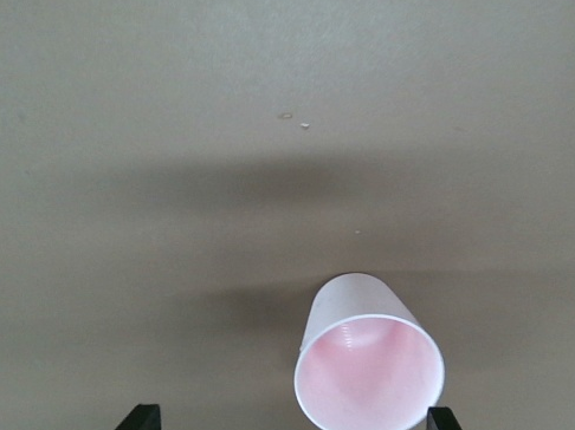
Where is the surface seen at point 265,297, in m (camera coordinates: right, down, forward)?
(-0.014, 0.055, 0.304)

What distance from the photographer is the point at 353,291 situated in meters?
0.26

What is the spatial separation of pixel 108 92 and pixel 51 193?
2.82 inches

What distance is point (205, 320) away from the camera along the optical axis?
309mm

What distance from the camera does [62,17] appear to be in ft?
0.87

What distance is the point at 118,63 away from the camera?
0.27 meters

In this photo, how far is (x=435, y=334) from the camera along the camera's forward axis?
0.31 m

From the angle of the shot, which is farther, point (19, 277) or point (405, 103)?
point (19, 277)

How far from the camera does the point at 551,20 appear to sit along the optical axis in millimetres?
258

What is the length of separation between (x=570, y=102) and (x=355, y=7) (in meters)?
0.14

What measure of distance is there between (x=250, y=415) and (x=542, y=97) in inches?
11.35

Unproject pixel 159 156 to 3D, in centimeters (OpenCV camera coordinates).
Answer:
(-7.6, -3.5, 28.3)

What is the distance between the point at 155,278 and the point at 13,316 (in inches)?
3.89

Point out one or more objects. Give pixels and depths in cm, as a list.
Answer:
- cup (370, 357): 29.2 cm

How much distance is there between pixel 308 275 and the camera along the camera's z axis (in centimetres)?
30.0

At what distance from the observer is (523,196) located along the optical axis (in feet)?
0.93

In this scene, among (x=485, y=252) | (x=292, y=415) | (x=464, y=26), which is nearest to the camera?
(x=464, y=26)

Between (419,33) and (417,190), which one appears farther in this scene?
(417,190)
